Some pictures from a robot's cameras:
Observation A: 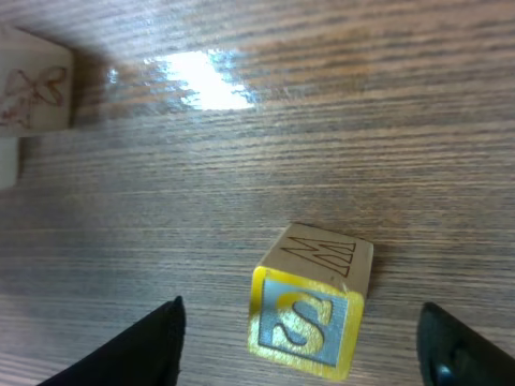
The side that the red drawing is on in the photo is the left.
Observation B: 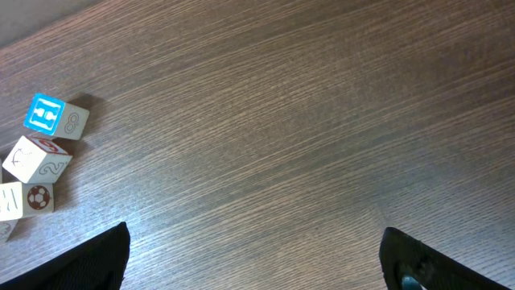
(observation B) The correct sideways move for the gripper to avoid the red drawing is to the right.
